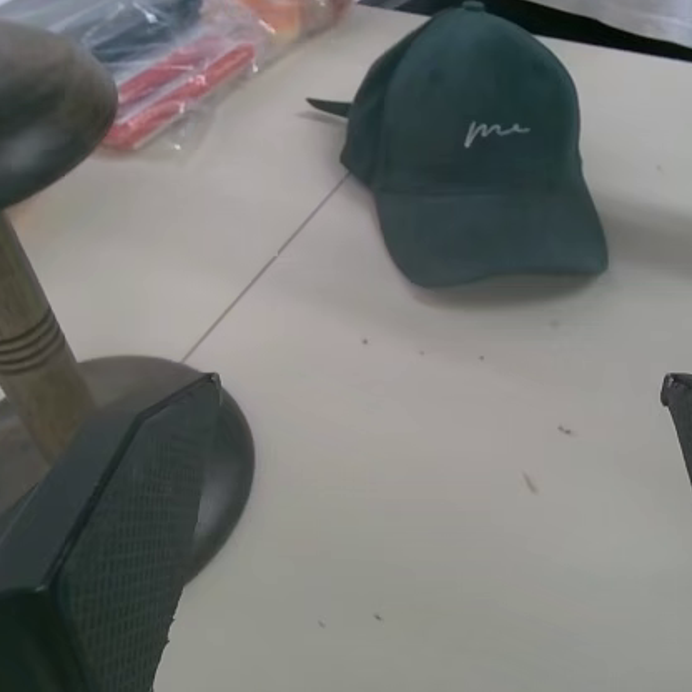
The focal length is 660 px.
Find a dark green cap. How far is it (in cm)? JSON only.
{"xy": [463, 118], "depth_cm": 44.3}
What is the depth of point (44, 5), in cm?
56.7
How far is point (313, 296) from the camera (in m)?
0.423
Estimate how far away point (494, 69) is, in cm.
44.9
